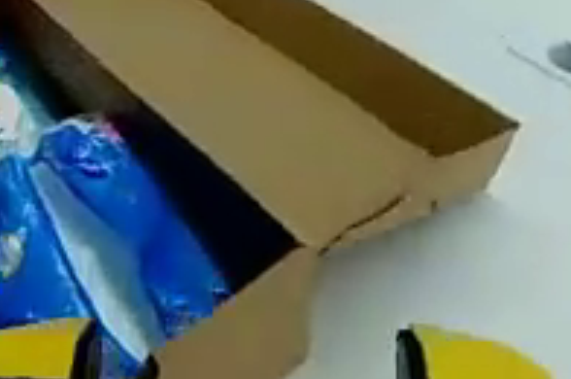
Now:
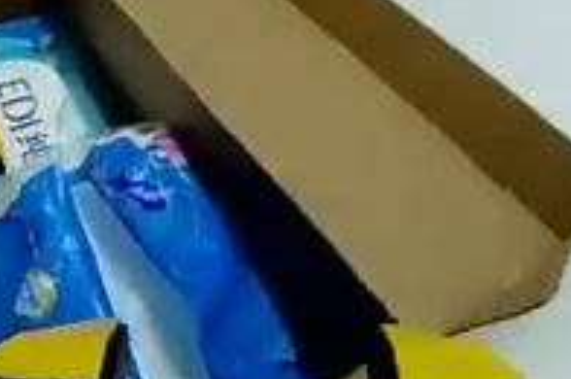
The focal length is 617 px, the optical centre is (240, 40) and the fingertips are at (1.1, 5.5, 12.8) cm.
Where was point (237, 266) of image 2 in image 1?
[168, 216]
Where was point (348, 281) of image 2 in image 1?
[265, 221]
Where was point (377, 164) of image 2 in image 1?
[287, 128]
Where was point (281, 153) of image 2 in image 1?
[203, 128]
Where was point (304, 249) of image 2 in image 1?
[225, 197]
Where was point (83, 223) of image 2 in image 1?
[40, 194]
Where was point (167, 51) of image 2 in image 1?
[104, 58]
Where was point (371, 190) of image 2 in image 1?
[278, 146]
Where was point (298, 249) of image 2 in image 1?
[220, 198]
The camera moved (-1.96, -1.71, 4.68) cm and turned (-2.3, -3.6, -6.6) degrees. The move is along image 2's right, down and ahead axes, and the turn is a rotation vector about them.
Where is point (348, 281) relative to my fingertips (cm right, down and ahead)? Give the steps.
Match in image 1: (265, 221)
Lens distortion: too large to triangulate
Depth by eye ≈ 16.5 cm
Right of the camera ≈ 3.1 cm
Down from the camera ≈ 6.9 cm
Offset = (right, down, depth) - fingertips = (3.1, 6.9, 16.5) - (1.1, 5.5, 12.8) = (2.0, 1.4, 3.7) cm
If I closed now, would that point be between the fingertips? no
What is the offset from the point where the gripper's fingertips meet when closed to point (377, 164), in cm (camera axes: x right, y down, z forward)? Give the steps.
Match in image 1: (287, 128)
Lens distortion: too large to triangulate
Depth by eye ≈ 23.8 cm
Right of the camera ≈ 5.4 cm
Down from the camera ≈ 4.9 cm
Offset = (right, down, depth) - fingertips = (5.4, 4.9, 23.8) - (1.1, 5.5, 12.8) = (4.3, -0.6, 11.0) cm
If I closed now, would that point be between the fingertips? no
